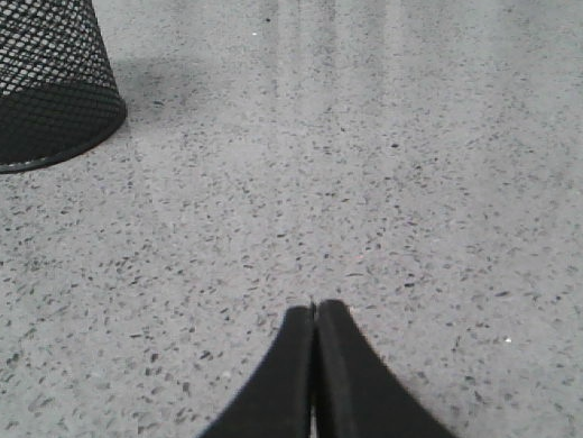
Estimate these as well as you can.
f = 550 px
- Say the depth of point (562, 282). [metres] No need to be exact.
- 0.17 metres.
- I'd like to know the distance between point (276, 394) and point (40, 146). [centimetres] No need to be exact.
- 21 centimetres.
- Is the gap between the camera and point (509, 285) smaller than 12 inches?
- Yes.
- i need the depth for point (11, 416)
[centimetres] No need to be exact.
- 16 centimetres.
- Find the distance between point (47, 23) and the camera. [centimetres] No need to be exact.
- 23 centimetres.
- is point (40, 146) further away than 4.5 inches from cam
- Yes.
